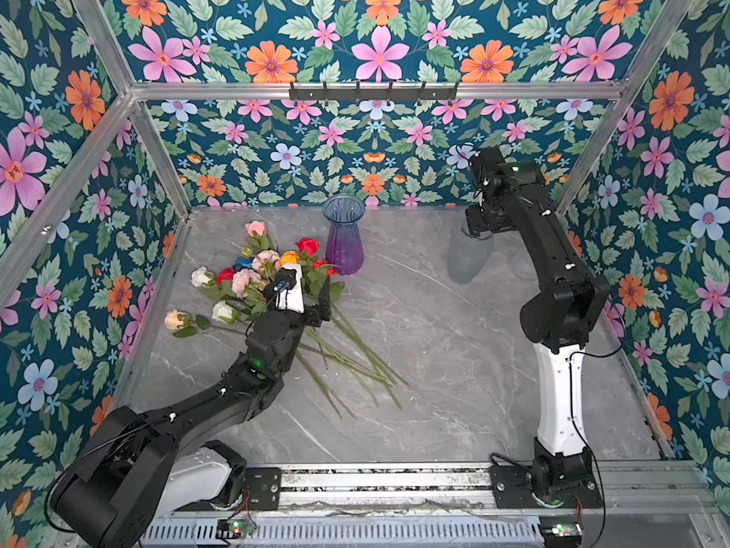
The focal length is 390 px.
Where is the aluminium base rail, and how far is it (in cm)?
(375, 506), 73.5 cm
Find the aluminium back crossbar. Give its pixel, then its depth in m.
(378, 93), 0.938 m
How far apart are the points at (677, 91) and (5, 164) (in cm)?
127.0
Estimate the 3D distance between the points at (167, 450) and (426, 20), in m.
0.886
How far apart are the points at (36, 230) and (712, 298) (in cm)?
122.8
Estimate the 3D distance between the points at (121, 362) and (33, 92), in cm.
61.2
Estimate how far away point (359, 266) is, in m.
1.061
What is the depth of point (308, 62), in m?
0.902
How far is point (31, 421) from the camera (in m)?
0.690
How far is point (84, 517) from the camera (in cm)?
40.8
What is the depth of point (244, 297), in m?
0.986
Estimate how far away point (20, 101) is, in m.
0.667
